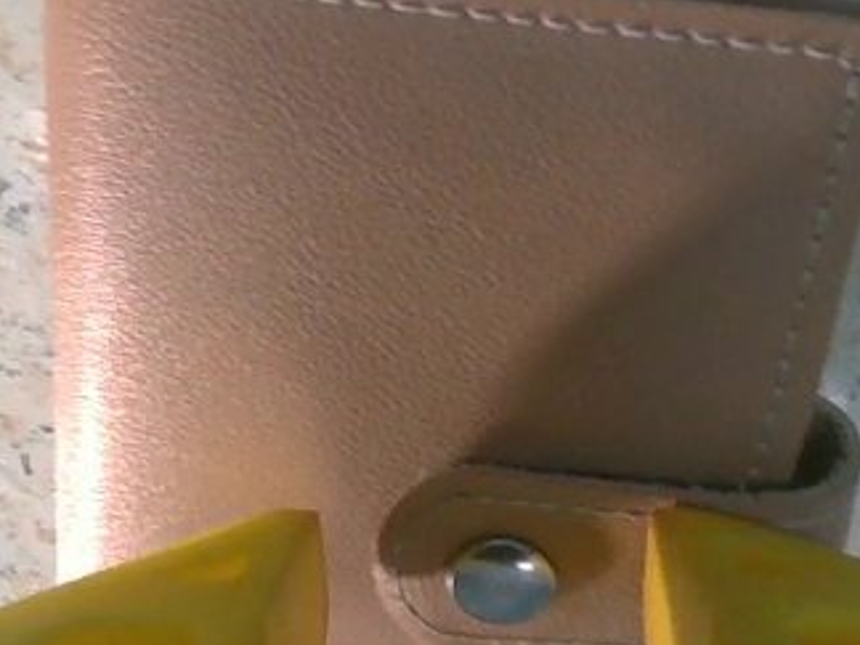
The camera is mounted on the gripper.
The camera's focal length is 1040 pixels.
Sideways and up-down adjustment to point the claw at the card holder at column 439, row 248?
Answer: Left 0 centimetres, then up 3 centimetres.
If the hand keeps moving straight where it points, how far until the fingertips are level with the card holder at column 439, row 248?
Answer: 1 centimetre.
